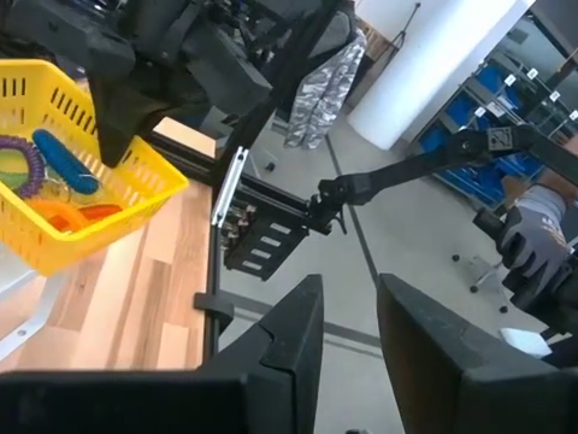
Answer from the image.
true distance the spot at <453, 193> to the spot at <319, 222>: 5.20m
depth of the spot at <453, 193>: 5.52m
more distant of the spot at <114, 186> / the spot at <319, 222>: The spot at <319, 222>
the spot at <484, 254> or the spot at <261, 221> farther away: The spot at <484, 254>
dist the spot at <114, 186> to the spot at <403, 23>: 5.11m
depth of the spot at <430, 198>: 4.90m
the spot at <403, 23> distance from lens: 4.62m
